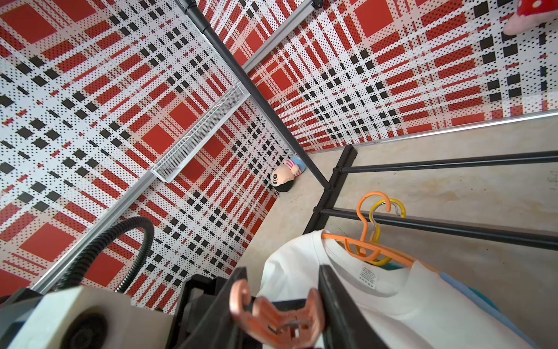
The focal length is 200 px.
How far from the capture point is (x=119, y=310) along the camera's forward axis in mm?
96

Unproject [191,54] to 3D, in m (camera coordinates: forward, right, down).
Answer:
(0.729, -0.337, -0.409)

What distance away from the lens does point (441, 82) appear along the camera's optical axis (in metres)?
0.507

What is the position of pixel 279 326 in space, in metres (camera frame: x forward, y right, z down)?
(0.082, -0.001, 0.061)

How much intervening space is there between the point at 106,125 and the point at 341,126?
78.8 cm

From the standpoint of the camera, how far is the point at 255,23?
63.3 cm

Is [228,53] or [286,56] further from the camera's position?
[286,56]

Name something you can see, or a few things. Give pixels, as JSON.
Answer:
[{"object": "orange hanger", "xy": [336, 237]}]

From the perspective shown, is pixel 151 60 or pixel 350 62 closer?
pixel 350 62

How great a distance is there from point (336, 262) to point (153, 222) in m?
0.590

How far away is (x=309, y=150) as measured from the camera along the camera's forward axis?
1015 millimetres

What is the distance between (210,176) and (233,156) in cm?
12.1

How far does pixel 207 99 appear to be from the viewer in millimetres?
761

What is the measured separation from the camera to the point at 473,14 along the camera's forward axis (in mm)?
391

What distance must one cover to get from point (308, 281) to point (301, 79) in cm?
61.1

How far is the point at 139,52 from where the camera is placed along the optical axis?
2.062 feet

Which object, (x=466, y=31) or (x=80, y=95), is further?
(x=80, y=95)

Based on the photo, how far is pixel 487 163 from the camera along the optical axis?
398mm
